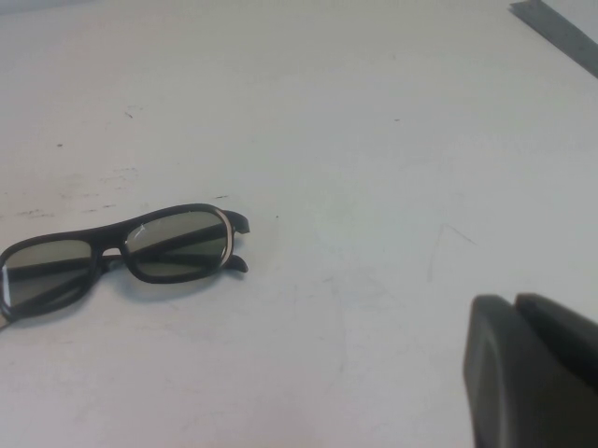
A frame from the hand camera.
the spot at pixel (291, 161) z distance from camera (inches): 16
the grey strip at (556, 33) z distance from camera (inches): 20
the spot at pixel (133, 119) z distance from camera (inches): 19
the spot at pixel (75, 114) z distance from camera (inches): 19
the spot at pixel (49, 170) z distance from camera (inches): 17
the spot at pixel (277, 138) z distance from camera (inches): 17
